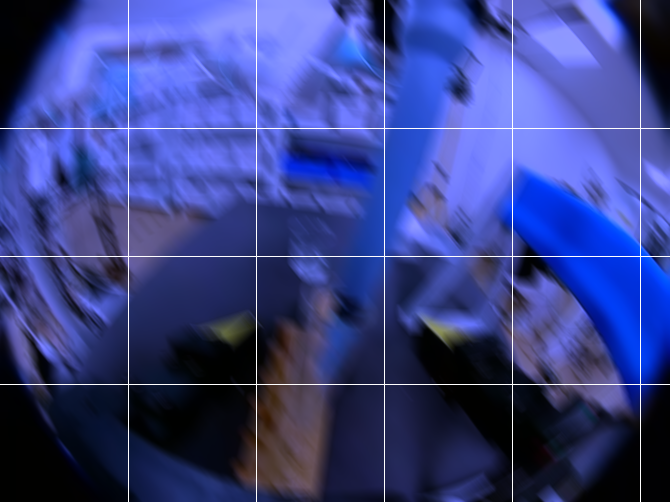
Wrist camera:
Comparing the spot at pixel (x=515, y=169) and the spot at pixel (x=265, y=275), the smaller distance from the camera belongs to the spot at pixel (x=515, y=169).
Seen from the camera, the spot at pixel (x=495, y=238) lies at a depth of two hundred thirty centimetres.
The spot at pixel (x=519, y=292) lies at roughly one hundred ten centimetres from the camera.
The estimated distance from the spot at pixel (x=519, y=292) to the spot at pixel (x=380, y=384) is one hundred forty-seven centimetres.
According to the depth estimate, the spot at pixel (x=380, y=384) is twenty-three centimetres from the camera.
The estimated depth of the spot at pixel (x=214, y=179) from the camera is two hundred four centimetres.
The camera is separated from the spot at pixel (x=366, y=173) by one hundred sixty-one centimetres.
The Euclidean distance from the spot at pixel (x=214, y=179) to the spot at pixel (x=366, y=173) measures one hundred sixty-two centimetres.
